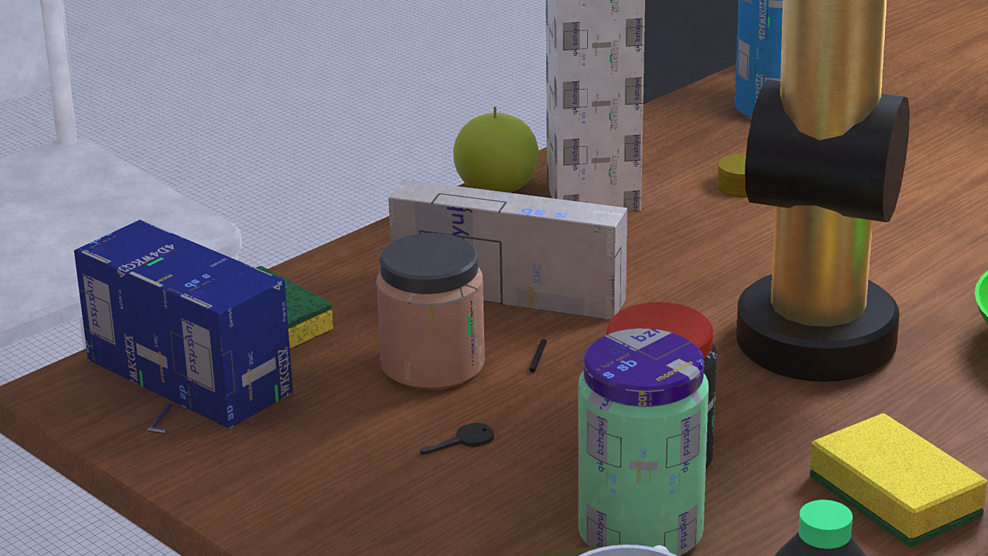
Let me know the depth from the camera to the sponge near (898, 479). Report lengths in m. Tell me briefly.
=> Maybe 1.39 m.
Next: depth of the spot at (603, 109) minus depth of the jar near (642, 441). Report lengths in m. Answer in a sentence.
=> The spot at (603, 109) is farther by 0.46 m.
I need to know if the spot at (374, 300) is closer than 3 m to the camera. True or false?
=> True.
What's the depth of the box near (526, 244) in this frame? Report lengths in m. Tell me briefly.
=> Around 1.64 m.
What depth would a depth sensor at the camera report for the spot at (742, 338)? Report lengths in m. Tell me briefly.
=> 1.59 m from the camera.
